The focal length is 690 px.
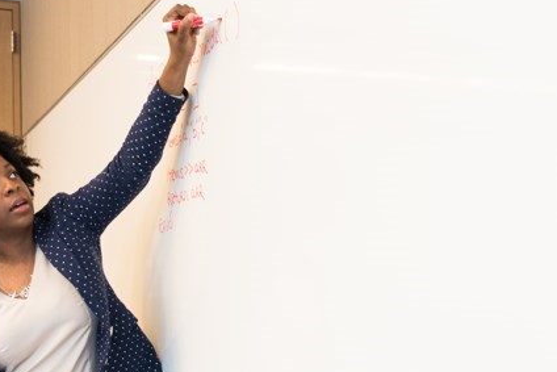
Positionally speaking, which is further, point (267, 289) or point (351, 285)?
point (267, 289)

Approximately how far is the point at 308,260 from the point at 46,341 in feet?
2.50

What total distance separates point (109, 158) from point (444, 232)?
129 cm

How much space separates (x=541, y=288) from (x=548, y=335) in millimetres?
40

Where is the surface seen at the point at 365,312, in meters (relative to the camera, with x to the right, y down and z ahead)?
(0.10, 0.15, 0.80)

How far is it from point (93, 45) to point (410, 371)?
1.63m

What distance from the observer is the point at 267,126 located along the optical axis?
104cm

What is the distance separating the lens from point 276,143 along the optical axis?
1016 mm

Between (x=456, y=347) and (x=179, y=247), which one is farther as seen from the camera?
(x=179, y=247)

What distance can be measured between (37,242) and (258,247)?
0.66 m

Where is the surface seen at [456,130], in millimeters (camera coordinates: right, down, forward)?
(171, -52, 684)

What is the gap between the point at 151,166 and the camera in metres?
1.37

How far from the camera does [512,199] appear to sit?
0.62 meters

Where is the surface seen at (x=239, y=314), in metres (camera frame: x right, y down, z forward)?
(-0.06, 0.21, 1.12)

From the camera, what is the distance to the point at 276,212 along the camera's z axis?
1.01m

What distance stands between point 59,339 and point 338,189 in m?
0.84

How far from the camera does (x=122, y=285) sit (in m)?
1.78

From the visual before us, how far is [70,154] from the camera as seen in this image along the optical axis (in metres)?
2.34

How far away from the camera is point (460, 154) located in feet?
2.22

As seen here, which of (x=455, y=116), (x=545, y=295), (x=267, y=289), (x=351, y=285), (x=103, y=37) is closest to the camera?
(x=545, y=295)

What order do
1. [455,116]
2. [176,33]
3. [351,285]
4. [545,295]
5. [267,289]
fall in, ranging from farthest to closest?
1. [176,33]
2. [267,289]
3. [351,285]
4. [455,116]
5. [545,295]

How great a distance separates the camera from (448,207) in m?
0.69

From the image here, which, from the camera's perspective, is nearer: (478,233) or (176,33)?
(478,233)
